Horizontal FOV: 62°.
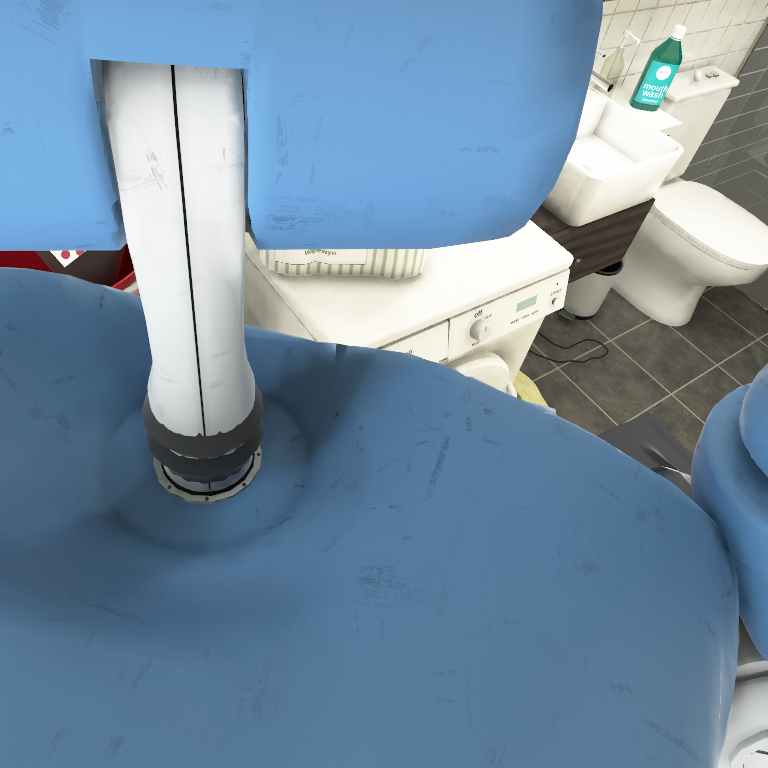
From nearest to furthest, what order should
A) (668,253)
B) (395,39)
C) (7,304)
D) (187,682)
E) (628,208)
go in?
(395,39) < (187,682) < (7,304) < (628,208) < (668,253)

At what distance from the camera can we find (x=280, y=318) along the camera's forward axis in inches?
48.02

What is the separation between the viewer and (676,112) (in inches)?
86.46

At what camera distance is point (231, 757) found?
15.9 centimetres

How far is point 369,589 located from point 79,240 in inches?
4.98

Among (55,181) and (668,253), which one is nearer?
(55,181)

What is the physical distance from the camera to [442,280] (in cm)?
123.2

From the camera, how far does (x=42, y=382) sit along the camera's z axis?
25.1 centimetres

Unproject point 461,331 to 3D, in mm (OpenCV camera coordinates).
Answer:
(152, -103, 1253)

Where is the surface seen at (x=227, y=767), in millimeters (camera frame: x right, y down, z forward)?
(-38, 94, 158)

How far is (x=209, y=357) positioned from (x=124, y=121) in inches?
3.02

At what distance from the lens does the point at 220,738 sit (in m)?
0.161

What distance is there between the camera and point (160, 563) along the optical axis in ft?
0.737

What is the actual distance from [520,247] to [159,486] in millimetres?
1192

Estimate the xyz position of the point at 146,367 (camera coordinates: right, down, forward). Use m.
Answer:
(-0.105, -0.007, 0.284)

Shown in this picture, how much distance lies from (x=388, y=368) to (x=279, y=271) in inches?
36.65

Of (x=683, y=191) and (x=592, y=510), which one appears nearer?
(x=592, y=510)

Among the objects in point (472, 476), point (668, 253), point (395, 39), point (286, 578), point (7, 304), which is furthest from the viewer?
point (668, 253)

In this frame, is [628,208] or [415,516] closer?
[415,516]

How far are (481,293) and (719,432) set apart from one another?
97.5 cm

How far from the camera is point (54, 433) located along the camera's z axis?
0.812ft

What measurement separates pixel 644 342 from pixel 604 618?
98.90 inches

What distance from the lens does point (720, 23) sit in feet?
7.234
